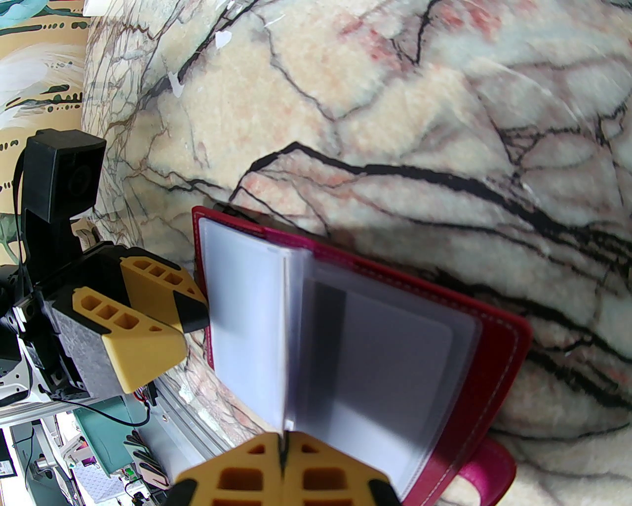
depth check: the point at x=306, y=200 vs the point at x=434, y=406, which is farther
That would be the point at x=306, y=200.
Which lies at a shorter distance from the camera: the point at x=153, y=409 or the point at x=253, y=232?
The point at x=253, y=232, by the look of it.
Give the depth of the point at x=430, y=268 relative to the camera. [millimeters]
Maybe 85 millimetres.
